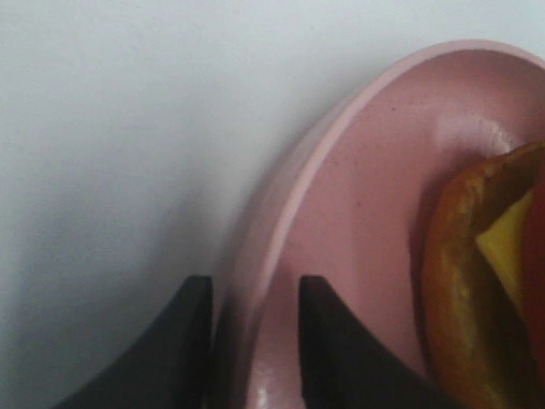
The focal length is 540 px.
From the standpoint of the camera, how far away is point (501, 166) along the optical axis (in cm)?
16.0

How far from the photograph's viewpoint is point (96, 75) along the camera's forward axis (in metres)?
0.136

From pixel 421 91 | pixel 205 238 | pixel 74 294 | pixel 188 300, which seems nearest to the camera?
pixel 188 300

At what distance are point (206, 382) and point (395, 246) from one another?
0.304ft

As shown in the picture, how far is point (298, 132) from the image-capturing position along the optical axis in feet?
0.553

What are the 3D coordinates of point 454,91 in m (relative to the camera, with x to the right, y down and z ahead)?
(0.062, -0.038, 0.183)

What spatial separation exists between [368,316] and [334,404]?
8.0cm

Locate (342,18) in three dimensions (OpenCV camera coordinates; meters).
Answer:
(0.025, -0.066, 0.189)

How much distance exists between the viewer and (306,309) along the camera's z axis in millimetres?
106

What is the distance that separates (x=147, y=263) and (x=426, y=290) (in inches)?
3.30

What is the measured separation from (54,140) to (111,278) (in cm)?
3.6

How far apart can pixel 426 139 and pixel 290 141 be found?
48 mm

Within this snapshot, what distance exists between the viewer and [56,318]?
0.122 metres

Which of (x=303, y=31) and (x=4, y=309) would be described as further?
(x=303, y=31)

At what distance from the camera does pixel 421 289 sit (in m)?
0.172

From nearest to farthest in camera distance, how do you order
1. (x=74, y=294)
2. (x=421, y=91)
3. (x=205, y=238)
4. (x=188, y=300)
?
(x=188, y=300) < (x=74, y=294) < (x=205, y=238) < (x=421, y=91)

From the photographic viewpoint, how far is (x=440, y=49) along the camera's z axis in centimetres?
16.0

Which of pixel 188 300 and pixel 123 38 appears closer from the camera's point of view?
pixel 188 300

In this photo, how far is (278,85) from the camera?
0.168 m

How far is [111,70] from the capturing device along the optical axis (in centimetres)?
13.8

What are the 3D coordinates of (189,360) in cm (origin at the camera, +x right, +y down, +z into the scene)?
(-1.3, 2.4, 8.3)

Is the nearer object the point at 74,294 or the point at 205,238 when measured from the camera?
the point at 74,294

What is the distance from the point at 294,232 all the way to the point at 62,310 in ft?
0.198
